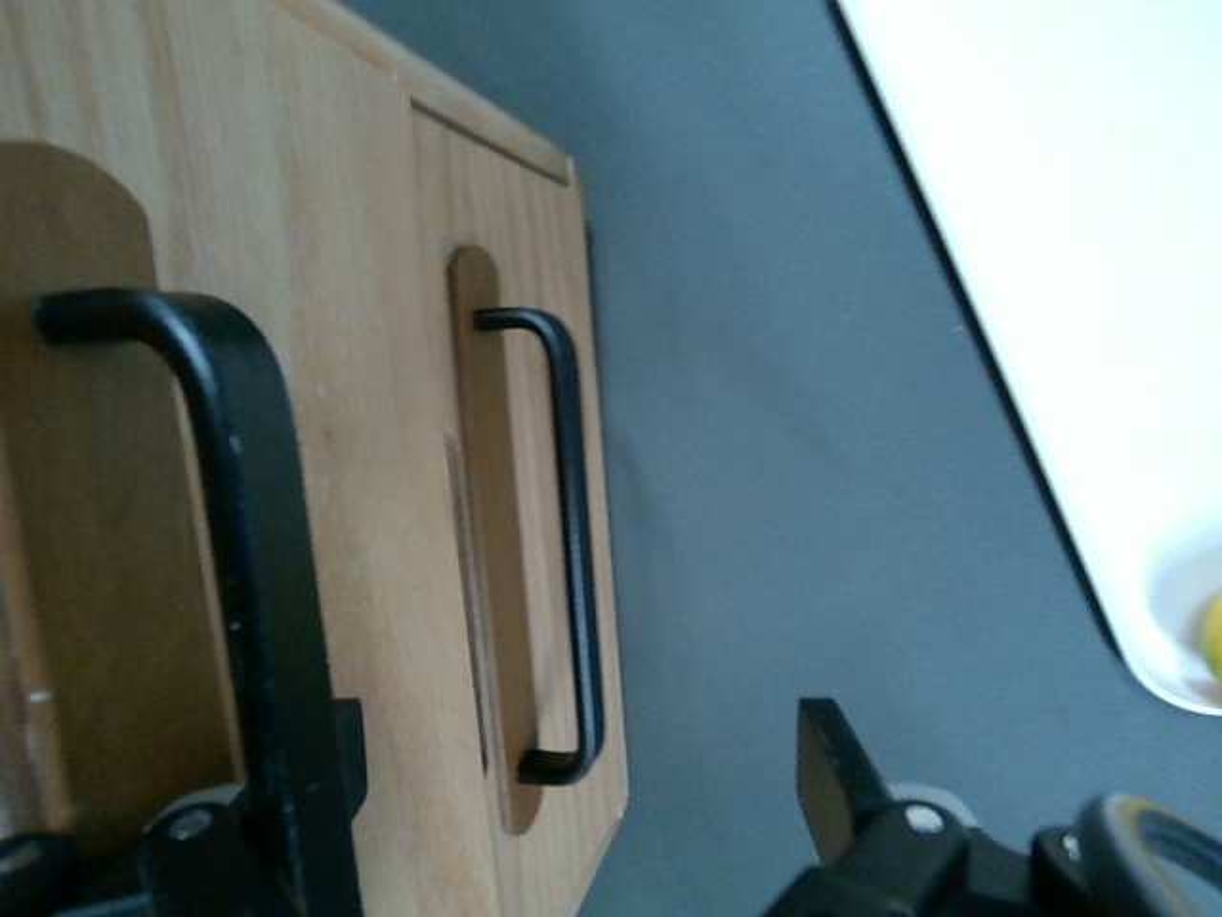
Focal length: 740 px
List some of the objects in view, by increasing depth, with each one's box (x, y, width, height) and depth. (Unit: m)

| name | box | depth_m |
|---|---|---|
| wooden cabinet | [0, 0, 626, 917] | 0.170 |
| white tray | [840, 0, 382, 714] | 0.296 |

